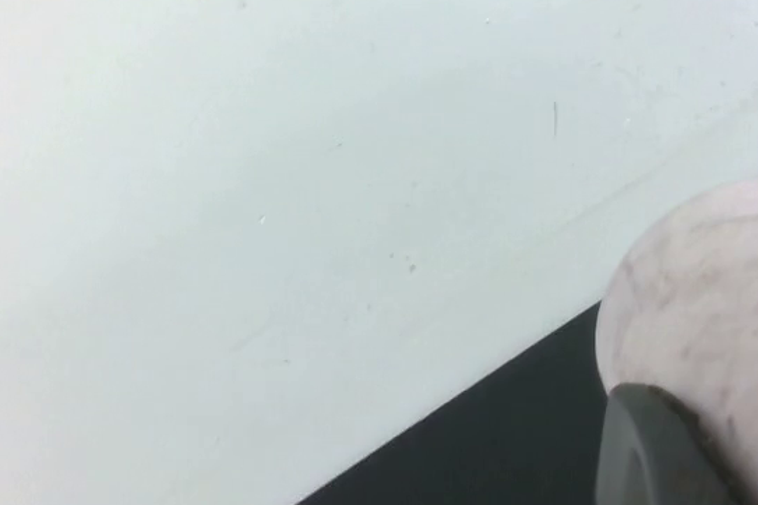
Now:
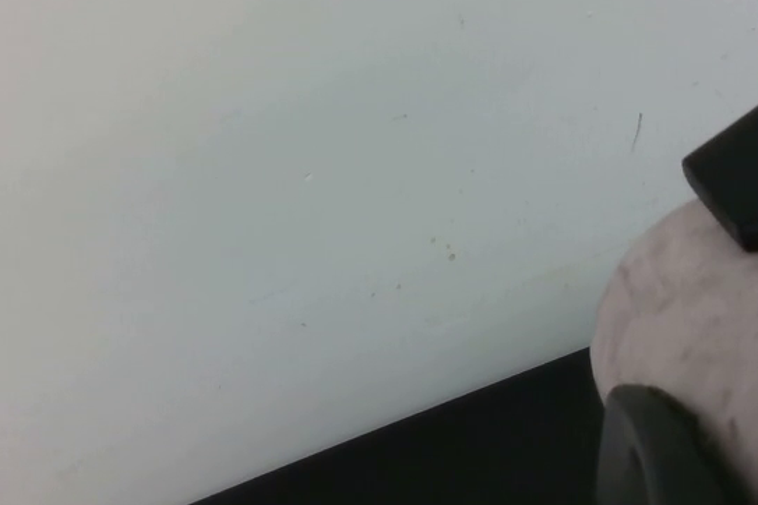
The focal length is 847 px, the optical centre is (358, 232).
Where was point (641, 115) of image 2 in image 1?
[555, 102]
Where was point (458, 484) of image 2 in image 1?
[464, 483]
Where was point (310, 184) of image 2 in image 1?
[265, 226]
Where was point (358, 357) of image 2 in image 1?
[344, 383]
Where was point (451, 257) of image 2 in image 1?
[411, 268]
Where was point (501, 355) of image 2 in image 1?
[479, 352]
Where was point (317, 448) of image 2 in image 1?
[324, 480]
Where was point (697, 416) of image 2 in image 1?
on the gripper
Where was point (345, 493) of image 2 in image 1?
out of view
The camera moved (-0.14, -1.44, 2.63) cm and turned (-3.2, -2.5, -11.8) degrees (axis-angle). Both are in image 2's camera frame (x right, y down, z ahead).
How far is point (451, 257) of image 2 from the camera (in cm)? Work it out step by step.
Same point in image 1: (411, 268)
Lens distortion: small
Corrected for the turn = (411, 268) rotated by (3.2, 2.5, 11.8) degrees = (444, 235)
Parallax in y = 235 − 257 = -22 px
Pixels from centre = 235 − 232 = 3 px
Depth = (focal length × move down − pixels from centre × move ahead) ÷ parallax = (847 × (-1.44) − 3 × 2.63) ÷ (-22) = (-1219.68 − 7.89) ÷ (-22) = -1227.57 ÷ (-22) = 55.8 cm
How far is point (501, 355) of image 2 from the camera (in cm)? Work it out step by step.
Same point in image 1: (479, 352)
Lens distortion: small
Corrected for the turn = (479, 352) rotated by (3.2, 2.5, 11.8) degrees = (493, 331)
Parallax in y = 331 − 355 = -24 px
Pixels from centre = 331 − 232 = 99 px
Depth = (focal length × move down − pixels from centre × move ahead) ÷ parallax = (847 × (-1.44) − 99 × 2.63) ÷ (-24) = (-1219.68 − 260.37) ÷ (-24) = -1480.05 ÷ (-24) = 61.7 cm
